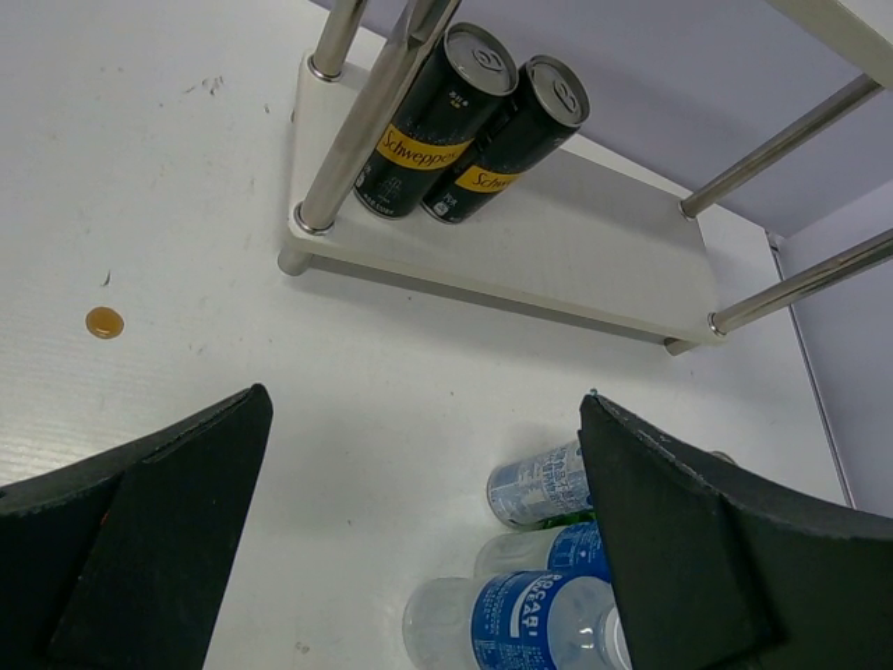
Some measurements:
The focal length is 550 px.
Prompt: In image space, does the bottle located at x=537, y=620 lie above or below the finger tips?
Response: below

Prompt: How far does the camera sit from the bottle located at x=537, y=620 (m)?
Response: 0.269 m

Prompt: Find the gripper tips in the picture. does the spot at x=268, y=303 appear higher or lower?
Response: higher

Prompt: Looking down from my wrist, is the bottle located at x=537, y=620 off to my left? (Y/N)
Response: N

